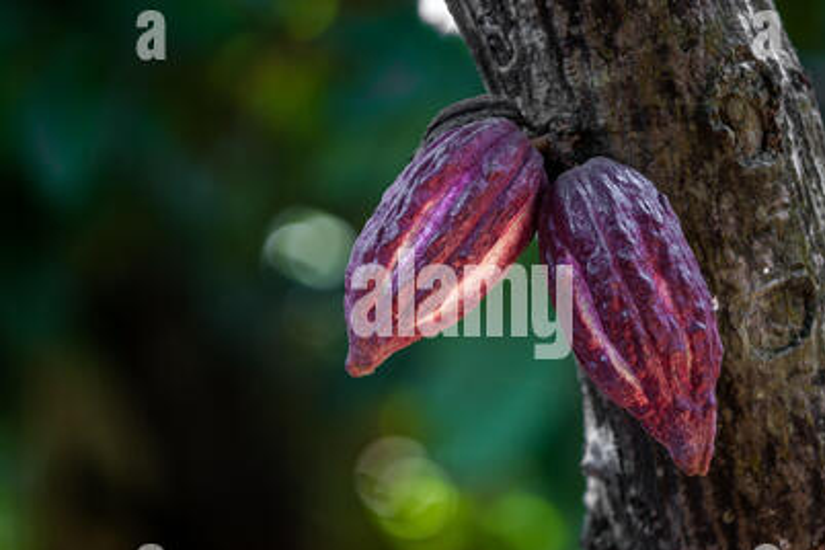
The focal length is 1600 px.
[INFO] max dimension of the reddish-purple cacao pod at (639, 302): 17.0 centimeters
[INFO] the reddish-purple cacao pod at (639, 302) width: 7.3 centimeters
